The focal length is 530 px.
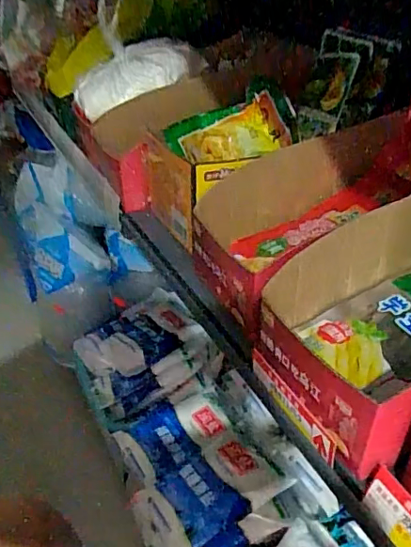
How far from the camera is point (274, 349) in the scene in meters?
0.32

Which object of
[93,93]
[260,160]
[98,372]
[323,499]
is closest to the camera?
[260,160]

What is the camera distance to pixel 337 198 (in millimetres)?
467

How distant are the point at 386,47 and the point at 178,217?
0.22 metres

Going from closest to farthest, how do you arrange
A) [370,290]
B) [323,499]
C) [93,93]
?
[370,290]
[323,499]
[93,93]

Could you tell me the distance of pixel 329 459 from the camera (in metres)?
0.28

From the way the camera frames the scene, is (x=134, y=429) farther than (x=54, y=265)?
No

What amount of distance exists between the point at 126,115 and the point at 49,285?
1.049ft

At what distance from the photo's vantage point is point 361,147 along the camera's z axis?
448 mm

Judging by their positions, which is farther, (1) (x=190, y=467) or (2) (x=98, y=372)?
(2) (x=98, y=372)

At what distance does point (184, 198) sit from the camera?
453mm

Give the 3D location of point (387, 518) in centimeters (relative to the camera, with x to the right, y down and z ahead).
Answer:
(9.2, 12.3, 24.9)

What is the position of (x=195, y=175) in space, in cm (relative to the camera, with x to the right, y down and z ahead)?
(-0.8, -7.6, 43.2)

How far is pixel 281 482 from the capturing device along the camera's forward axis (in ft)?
1.77

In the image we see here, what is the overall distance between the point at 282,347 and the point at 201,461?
0.33m

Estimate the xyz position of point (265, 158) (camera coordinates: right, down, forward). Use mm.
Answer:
(50, -94, 453)

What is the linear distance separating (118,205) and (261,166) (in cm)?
19.3

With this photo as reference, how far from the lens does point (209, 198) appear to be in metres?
0.45

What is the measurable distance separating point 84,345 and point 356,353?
53.4 centimetres

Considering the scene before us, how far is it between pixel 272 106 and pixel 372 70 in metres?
0.10

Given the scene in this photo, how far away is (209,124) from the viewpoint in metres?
0.54

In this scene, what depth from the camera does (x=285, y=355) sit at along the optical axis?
0.31 meters
